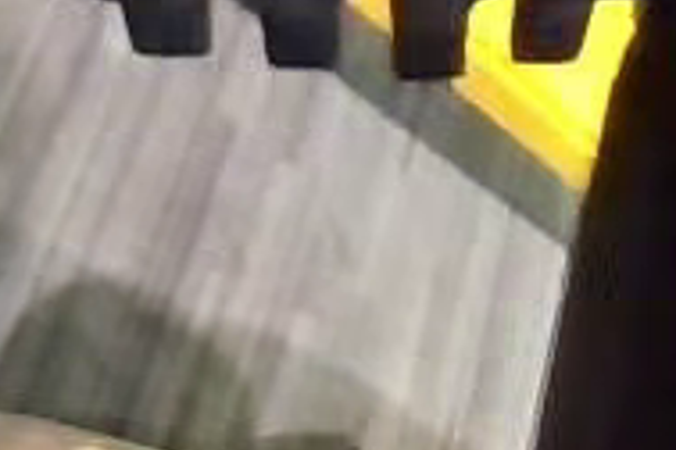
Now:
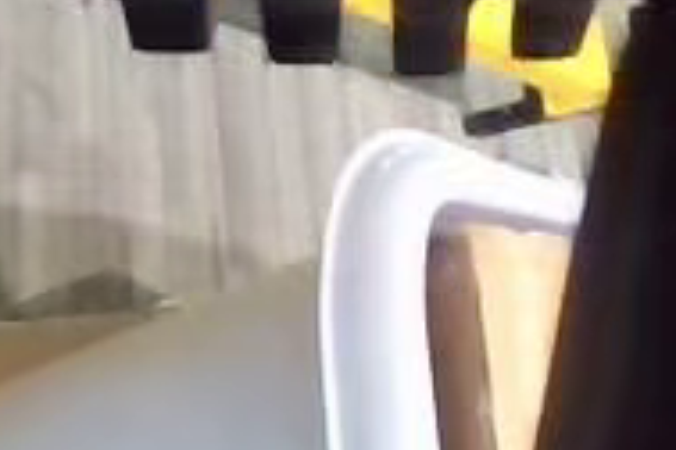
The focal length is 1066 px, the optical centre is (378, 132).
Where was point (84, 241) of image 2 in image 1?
[329, 394]
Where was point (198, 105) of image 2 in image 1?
[474, 291]
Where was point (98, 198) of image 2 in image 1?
[355, 355]
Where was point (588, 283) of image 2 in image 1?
on the gripper
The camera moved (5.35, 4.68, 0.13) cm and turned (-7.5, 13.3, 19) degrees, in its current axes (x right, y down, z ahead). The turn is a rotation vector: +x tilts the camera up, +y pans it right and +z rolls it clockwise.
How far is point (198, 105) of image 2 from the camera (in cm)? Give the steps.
Match in image 1: (474, 291)
Lens distortion: small
Corrected for the turn = (474, 291) rotated by (7.5, -13.3, -19) degrees = (253, 154)
Parallax in x = 253 - 198 = 55 px
Pixels from centre = 253 - 378 = -125 px
Depth = (focal length × move right - pixels from centre × move ahead) / parallax = (1066 × 5.35 - (-125) × 0.13) / 55 = (5703.1 - (-16.25)) / 55 = 5719.35 / 55 = 104.0 cm
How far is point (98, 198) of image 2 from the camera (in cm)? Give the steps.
Match in image 1: (355, 355)
Lens distortion: small
Corrected for the turn = (355, 355) rotated by (7.5, -13.3, -19) degrees = (161, 254)
Parallax in x = 161 - 98 = 63 px
Pixels from centre = 161 - 378 = -217 px
Depth = (focal length × move right - pixels from centre × move ahead) / parallax = (1066 × 5.35 - (-217) × 0.13) / 63 = (5703.1 - (-28.21)) / 63 = 5731.31 / 63 = 91.0 cm
